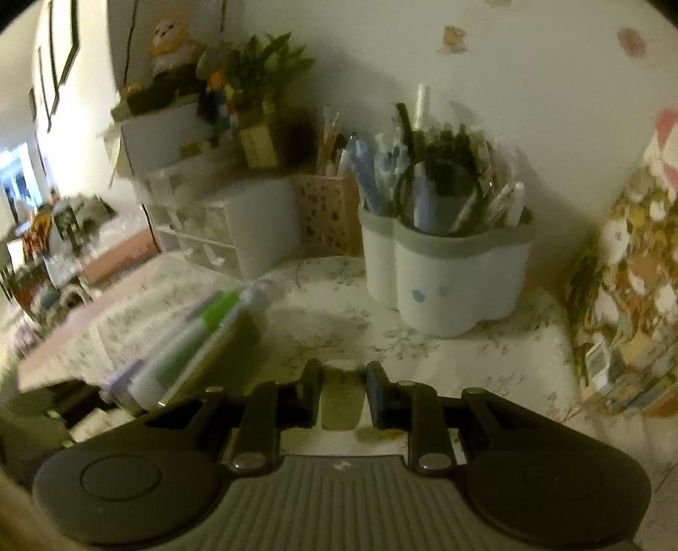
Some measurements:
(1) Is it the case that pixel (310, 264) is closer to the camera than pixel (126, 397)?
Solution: No.
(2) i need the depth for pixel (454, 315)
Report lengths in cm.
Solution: 22.9
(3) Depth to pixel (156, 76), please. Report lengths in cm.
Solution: 30.5
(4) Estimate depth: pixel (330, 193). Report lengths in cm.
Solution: 33.1
